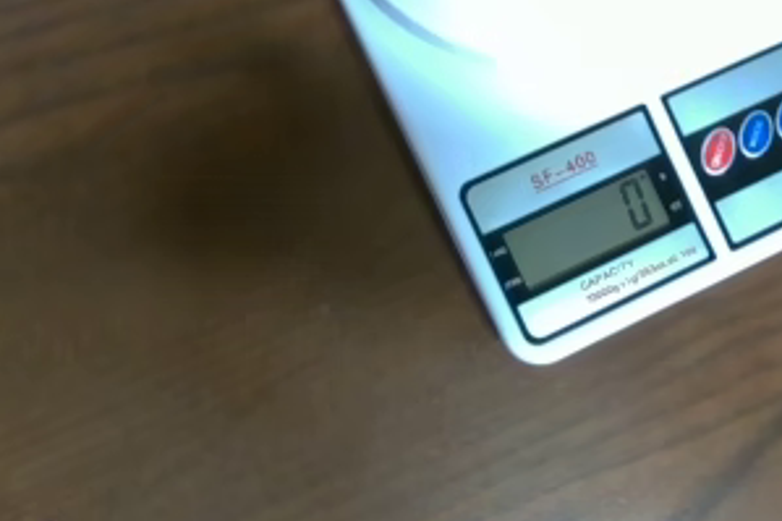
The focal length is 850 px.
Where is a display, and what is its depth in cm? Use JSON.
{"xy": [615, 213], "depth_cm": 27.2}
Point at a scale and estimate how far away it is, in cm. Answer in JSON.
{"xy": [639, 106], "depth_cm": 27.5}
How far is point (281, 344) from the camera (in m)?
0.275
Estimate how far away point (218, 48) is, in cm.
29.0
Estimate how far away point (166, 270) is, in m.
0.276
